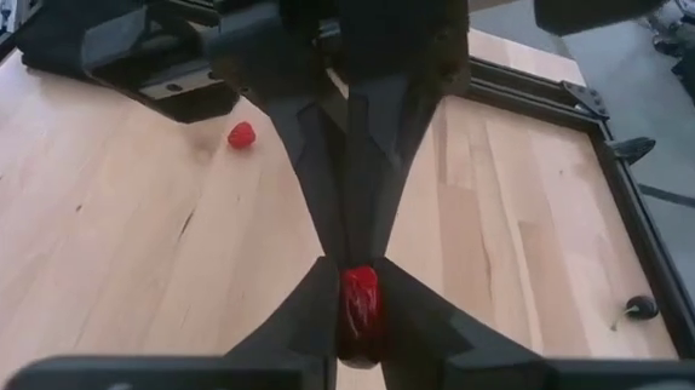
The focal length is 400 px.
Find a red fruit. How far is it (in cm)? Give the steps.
Location: (362, 322)
Endpoints: (360, 267), (360, 367)
Span in the image = 367 - 267 = 100 px
True span ≈ 2.3 cm
Depth = focal length × true span / span in the image = 400 × 2.3 / 100 = 9.2 cm
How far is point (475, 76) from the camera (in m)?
0.540
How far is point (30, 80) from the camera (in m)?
0.382
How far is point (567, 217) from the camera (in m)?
0.446
